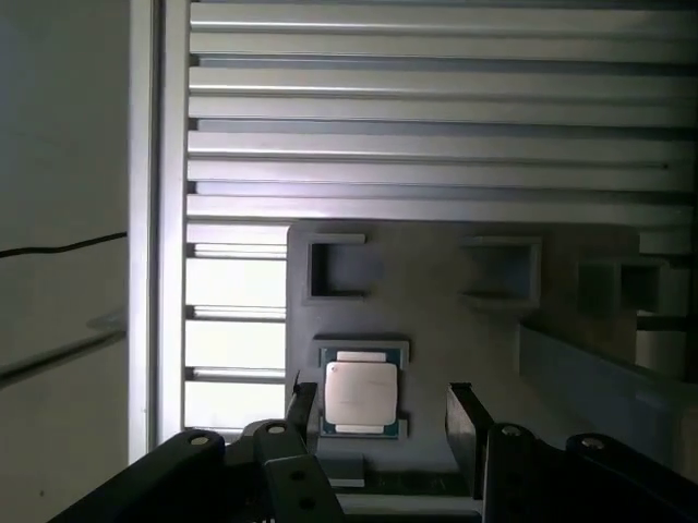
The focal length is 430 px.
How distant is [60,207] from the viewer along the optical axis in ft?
3.626

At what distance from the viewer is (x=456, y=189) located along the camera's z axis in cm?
27.0

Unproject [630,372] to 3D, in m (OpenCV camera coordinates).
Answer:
(0.102, 0.038, 0.154)

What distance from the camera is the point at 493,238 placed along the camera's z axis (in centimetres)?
22.7

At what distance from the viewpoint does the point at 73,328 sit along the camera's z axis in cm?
111.3

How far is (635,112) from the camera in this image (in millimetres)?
265

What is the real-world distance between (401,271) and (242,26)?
18.3cm

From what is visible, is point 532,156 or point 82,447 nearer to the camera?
point 532,156

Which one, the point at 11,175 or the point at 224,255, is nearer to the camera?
the point at 224,255

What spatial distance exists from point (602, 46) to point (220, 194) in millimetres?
255

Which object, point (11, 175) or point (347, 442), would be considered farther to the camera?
point (11, 175)

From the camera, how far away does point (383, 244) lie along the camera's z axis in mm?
265

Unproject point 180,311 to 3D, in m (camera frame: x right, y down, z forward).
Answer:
(-0.108, 0.028, 0.274)

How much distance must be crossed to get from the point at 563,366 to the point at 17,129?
1.377 metres

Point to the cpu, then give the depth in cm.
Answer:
(360, 392), 25.3 cm

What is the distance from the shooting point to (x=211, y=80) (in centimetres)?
26.9

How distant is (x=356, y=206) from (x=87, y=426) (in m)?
1.194

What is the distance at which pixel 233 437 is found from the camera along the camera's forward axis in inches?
10.88
